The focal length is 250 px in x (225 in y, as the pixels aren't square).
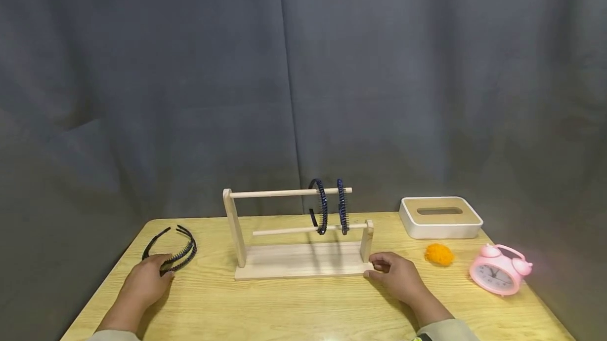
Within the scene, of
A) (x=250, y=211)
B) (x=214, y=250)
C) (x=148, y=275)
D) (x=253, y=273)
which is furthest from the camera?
(x=250, y=211)

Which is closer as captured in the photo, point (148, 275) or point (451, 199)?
point (148, 275)

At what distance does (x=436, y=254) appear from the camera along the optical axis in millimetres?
597

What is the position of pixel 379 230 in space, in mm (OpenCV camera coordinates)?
(216, 191, 717)

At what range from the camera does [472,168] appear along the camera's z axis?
0.636 metres

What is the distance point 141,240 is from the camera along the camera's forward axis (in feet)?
2.298

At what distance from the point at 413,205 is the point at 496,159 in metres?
0.230

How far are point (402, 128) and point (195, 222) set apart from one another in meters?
0.661

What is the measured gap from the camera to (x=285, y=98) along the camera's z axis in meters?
0.557

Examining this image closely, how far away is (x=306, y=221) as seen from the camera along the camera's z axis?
2.506ft

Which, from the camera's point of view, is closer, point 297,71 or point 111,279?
point 297,71

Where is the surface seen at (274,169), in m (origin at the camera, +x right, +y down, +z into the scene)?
(-0.080, -0.004, 0.674)

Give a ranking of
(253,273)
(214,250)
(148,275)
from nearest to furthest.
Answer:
(148,275) < (253,273) < (214,250)

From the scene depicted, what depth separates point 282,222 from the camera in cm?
76.3

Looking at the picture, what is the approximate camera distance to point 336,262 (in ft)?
2.016

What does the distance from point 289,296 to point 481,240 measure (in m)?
0.528

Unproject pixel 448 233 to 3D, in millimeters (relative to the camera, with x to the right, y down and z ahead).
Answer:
(379, 182, 660)

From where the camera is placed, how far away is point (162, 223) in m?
0.764

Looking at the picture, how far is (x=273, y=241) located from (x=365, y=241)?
247 millimetres

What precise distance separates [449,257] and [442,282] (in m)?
0.067

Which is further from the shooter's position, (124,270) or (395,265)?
(124,270)

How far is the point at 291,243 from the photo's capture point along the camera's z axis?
0.678 metres

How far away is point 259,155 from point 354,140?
24.9 cm
